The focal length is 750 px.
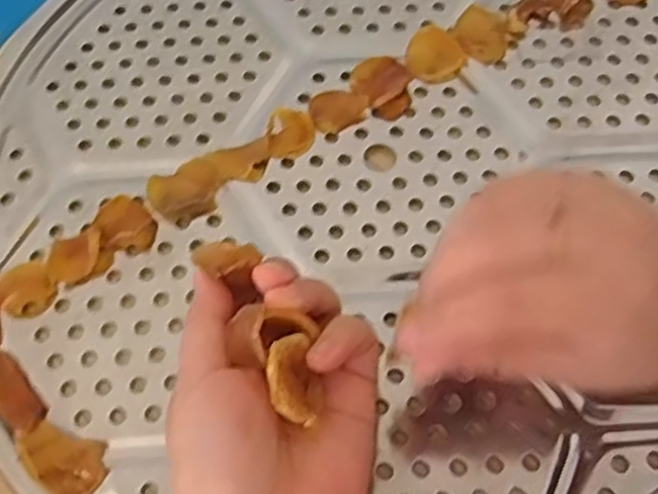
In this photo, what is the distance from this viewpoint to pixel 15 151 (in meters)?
0.420

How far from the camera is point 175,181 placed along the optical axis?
0.396 meters

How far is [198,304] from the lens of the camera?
306 millimetres

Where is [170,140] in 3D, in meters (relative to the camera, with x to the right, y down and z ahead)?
(-0.087, -0.059, 0.416)

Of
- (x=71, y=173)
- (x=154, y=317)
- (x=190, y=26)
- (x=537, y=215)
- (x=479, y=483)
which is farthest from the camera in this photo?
(x=190, y=26)

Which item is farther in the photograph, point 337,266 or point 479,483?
point 337,266

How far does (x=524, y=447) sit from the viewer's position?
1.085 feet

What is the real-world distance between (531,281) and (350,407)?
10.3cm

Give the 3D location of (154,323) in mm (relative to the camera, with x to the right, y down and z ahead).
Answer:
(-84, 37, 368)

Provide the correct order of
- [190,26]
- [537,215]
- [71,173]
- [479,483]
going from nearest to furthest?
[537,215], [479,483], [71,173], [190,26]

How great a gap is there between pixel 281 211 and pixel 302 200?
1.2cm

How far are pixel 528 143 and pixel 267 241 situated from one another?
151mm

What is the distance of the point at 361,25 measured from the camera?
0.444 m

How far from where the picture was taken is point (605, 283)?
227 mm

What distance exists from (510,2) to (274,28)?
143 millimetres

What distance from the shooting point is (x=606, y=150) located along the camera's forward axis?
39.5 centimetres

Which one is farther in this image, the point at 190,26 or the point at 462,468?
the point at 190,26

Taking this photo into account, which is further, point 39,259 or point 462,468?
point 39,259

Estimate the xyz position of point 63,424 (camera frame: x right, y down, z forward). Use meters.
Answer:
(-0.122, 0.082, 0.352)

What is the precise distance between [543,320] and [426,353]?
1.60 inches

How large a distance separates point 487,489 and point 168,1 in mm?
337

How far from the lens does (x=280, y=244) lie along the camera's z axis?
0.383m

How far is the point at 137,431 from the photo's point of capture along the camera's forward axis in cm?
34.7
